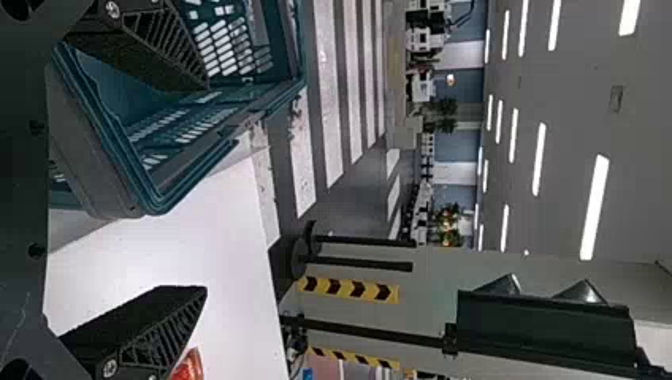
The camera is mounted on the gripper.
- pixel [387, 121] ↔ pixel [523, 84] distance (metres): 3.12
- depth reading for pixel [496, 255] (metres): 2.92
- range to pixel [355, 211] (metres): 4.56
